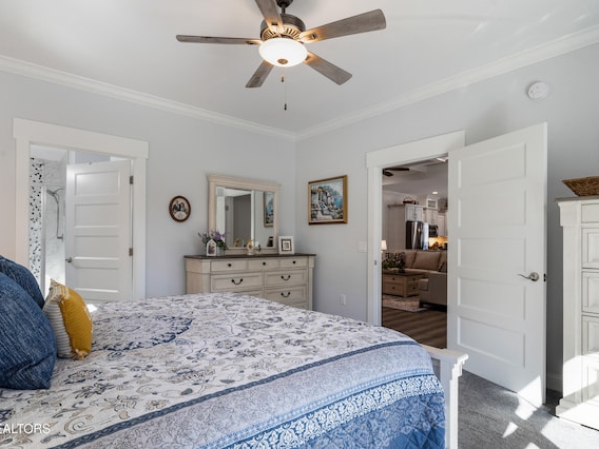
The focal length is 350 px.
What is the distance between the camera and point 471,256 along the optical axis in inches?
118

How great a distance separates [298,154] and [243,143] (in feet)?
2.92

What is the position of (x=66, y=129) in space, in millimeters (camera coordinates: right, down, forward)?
(-2139, -878, 3152)

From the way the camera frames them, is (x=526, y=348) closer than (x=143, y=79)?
Yes

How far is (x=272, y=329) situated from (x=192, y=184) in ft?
9.26

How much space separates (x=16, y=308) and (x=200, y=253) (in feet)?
10.0

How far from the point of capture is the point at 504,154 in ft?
8.88

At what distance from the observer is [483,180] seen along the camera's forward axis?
2881mm

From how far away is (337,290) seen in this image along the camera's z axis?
4.38 m

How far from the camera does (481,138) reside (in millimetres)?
3107

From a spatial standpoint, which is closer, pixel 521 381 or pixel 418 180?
pixel 521 381

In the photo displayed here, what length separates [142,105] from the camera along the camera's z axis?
143 inches

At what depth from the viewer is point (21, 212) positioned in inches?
116

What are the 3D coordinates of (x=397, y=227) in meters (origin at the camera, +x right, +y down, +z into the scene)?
(2.64, 0.07, 9.48)

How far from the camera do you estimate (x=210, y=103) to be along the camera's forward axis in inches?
151

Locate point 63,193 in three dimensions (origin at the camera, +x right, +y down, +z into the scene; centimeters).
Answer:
(-373, -49, 542)

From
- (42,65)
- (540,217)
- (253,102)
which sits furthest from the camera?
(253,102)

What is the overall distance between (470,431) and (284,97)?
3.24 m

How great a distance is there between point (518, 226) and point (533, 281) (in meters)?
0.41

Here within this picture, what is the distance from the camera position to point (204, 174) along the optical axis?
161 inches

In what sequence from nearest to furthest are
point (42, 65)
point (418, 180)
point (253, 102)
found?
point (42, 65)
point (253, 102)
point (418, 180)

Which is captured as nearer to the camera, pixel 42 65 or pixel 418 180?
pixel 42 65

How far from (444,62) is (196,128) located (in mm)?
2668
